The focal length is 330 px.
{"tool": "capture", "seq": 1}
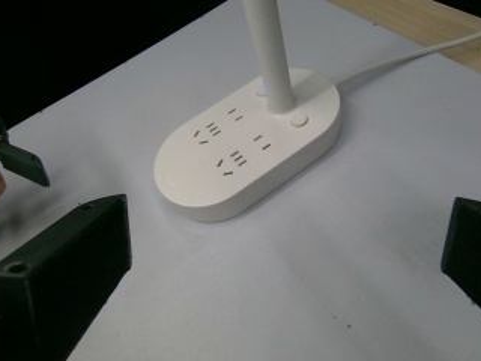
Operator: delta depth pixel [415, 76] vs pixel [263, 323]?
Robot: 8.5 centimetres.
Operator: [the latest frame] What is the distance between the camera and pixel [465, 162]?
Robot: 24.7 centimetres.
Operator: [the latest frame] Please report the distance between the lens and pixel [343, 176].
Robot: 27.0 centimetres.
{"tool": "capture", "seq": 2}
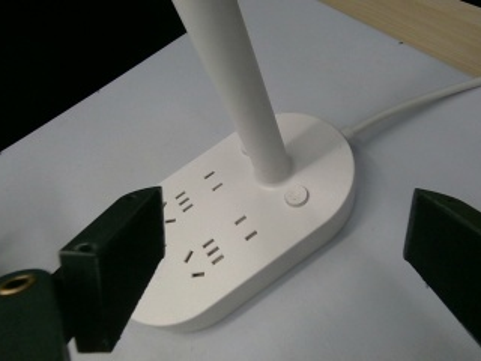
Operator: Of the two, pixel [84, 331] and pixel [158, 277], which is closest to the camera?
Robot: Pixel [84, 331].
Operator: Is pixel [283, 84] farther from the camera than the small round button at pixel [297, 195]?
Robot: Yes.
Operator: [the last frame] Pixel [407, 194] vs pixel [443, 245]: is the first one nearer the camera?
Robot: No.
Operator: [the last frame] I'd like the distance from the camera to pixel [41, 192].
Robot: 32.5 centimetres.
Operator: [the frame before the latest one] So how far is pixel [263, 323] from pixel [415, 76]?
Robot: 26.6 centimetres.
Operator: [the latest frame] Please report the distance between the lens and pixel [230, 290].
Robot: 18.3 centimetres.
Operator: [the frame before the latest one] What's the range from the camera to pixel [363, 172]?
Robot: 26.7 centimetres.
